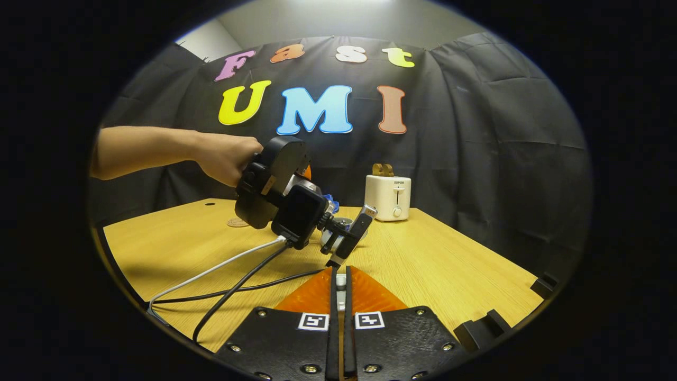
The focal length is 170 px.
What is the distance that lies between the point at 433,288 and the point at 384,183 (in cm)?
40.7

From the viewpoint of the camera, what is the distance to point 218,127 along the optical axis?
2.180ft

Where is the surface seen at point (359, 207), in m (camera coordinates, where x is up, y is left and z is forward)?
(-0.068, -0.096, 0.775)

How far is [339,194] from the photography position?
777mm

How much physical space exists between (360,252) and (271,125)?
721mm

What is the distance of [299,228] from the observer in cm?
18.4

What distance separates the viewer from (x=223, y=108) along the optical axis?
64.1 cm

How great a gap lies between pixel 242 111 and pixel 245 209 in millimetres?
791

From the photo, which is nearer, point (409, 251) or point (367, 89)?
point (409, 251)

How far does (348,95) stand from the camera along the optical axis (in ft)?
2.28

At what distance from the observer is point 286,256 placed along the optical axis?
0.997 feet

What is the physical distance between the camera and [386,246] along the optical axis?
0.36 metres

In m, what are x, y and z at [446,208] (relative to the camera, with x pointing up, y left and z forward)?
(-0.077, -0.520, 0.699)

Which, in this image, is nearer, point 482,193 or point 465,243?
point 465,243

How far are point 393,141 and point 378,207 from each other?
408 millimetres

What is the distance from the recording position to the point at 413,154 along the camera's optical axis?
30.15 inches

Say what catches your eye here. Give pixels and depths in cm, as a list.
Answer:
- coaster (238, 222): 46.3 cm
- toaster (390, 197): 54.0 cm
- table (433, 264): 26.2 cm

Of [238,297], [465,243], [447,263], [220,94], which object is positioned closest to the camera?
[238,297]
